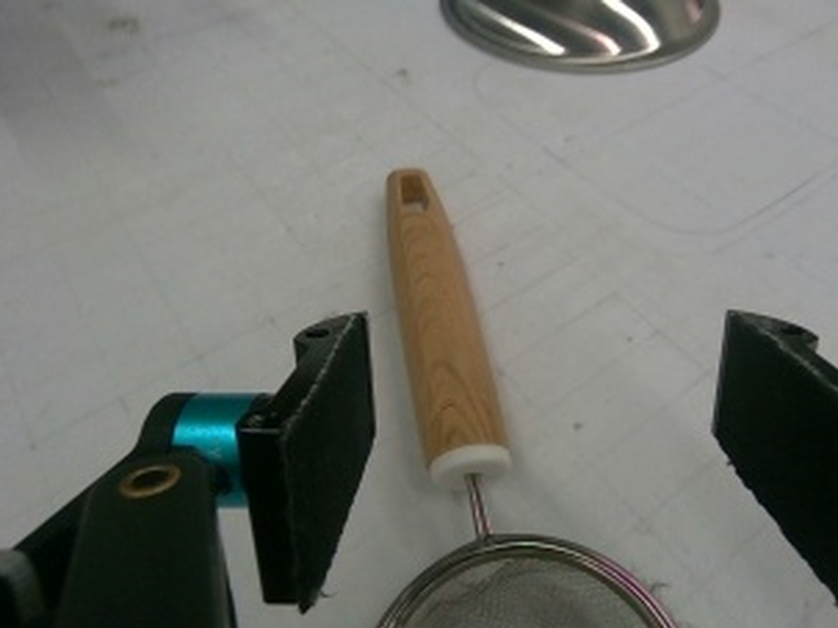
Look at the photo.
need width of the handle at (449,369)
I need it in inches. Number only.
0.9

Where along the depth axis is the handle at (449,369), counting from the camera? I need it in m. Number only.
0.155

